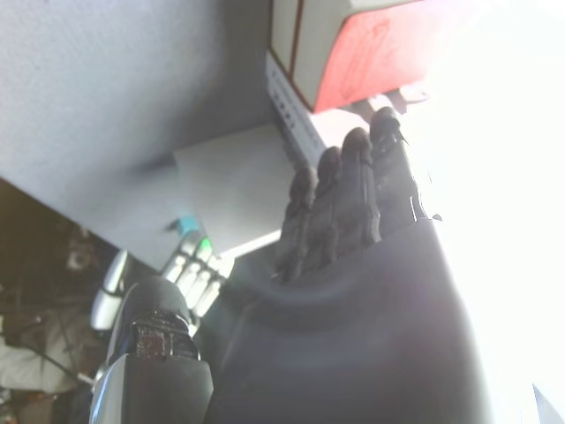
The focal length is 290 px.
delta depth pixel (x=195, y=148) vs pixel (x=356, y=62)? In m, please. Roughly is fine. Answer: ~0.16 meters
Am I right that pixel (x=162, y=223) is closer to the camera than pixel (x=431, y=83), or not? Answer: No
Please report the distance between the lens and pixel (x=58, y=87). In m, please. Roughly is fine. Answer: ~0.26 meters
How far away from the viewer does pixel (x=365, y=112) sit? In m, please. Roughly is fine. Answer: ~0.32 meters
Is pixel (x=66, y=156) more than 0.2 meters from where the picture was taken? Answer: Yes
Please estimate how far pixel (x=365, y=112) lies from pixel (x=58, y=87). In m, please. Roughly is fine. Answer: ~0.30 meters
